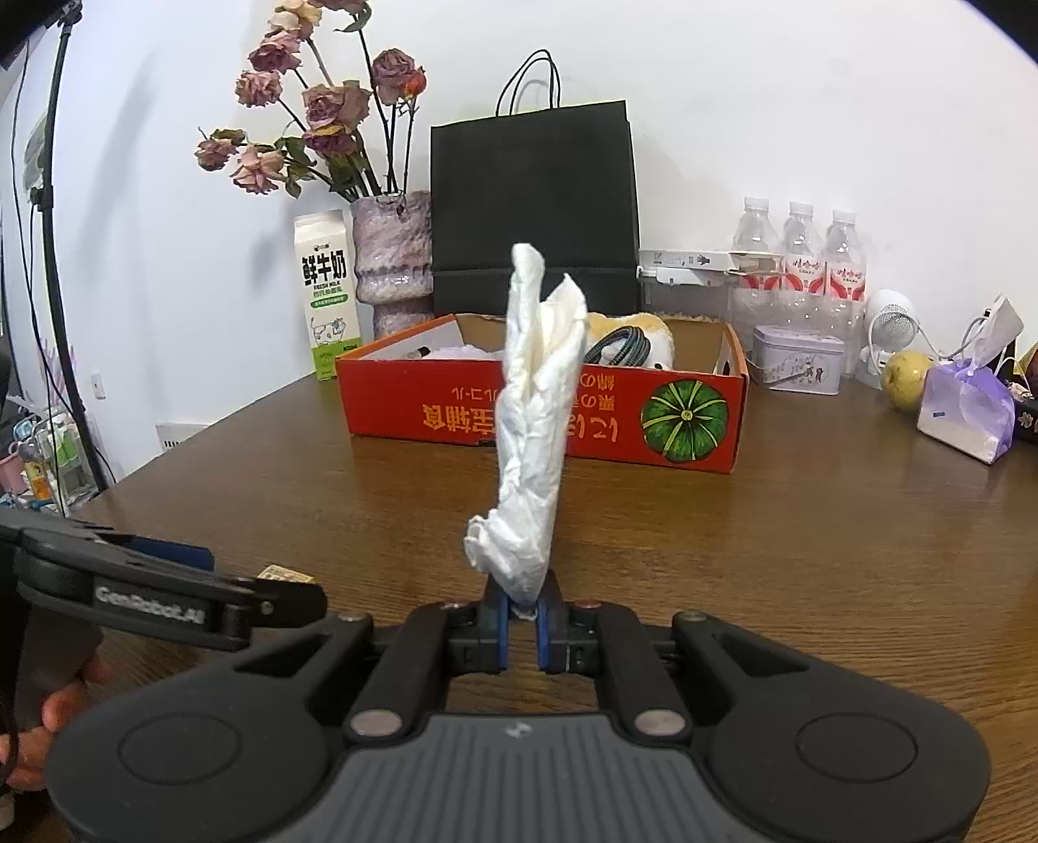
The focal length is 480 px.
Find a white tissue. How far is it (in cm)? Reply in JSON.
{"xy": [510, 543], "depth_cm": 9.8}
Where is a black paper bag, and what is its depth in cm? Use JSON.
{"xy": [549, 179], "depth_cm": 47.4}
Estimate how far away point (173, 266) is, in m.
0.809
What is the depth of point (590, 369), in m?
0.309
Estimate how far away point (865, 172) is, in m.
0.425
